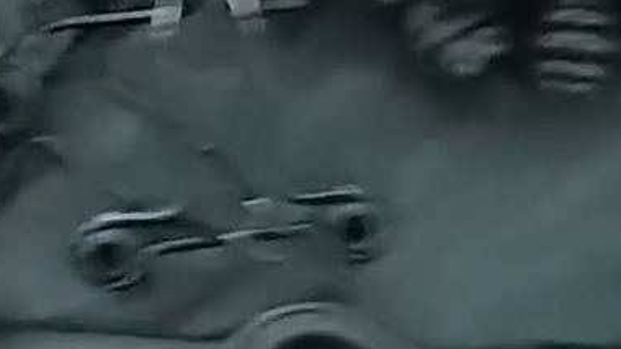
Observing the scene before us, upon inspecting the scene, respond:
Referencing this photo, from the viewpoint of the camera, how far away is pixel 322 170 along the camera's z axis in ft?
1.683

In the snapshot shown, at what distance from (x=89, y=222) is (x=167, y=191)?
0.156ft

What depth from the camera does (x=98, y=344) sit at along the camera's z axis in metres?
0.557

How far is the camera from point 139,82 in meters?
0.523

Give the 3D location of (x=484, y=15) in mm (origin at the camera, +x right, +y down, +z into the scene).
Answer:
(82, -75, 491)

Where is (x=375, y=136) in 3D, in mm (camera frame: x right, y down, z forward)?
(32, -19, 519)

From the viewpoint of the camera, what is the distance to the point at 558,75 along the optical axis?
50.3 cm

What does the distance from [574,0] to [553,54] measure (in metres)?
0.027

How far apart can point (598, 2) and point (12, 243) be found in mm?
319

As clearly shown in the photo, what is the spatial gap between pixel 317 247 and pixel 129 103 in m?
0.125

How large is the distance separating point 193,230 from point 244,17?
106 mm

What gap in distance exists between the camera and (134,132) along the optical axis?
0.527 meters

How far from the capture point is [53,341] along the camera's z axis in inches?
21.66

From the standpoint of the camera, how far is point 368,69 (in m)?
0.522

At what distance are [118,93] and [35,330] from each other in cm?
13.9

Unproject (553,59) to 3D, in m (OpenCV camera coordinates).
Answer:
(0.117, -0.055, 0.501)

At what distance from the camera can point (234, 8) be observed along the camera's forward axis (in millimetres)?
479

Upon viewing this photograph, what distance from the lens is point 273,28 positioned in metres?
0.514
